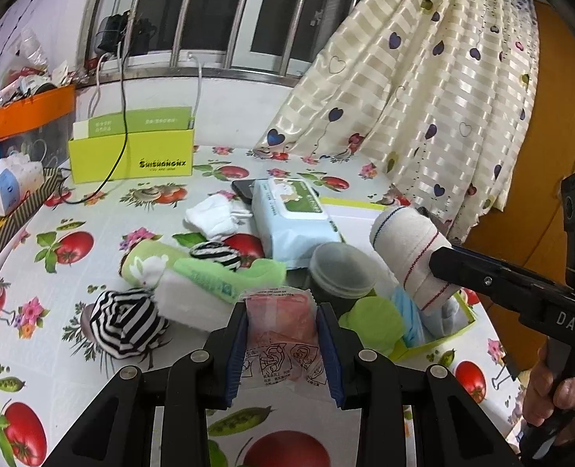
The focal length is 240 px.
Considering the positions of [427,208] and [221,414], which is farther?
[427,208]

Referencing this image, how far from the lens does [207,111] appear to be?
1.775 feet

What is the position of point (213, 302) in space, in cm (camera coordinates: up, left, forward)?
(-5.5, 6.0, 18.3)

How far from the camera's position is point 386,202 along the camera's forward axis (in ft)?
1.704

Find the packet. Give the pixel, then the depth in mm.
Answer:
(282,330), 103 mm

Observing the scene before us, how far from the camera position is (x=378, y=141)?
664mm

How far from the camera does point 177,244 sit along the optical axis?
0.289 metres

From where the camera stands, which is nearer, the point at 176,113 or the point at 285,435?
the point at 285,435

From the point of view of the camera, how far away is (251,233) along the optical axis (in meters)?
0.339

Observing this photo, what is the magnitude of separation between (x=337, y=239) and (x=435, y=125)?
0.715m

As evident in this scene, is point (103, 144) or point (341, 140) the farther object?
point (341, 140)

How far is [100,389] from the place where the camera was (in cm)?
12.4

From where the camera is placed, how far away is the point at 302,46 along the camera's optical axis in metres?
0.551

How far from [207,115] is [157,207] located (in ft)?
1.094

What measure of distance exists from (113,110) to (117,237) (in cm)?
44.0

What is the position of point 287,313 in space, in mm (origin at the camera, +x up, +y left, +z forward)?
(-37, 0, 107)

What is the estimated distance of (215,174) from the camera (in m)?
0.478

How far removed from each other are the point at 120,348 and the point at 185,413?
0.152 metres
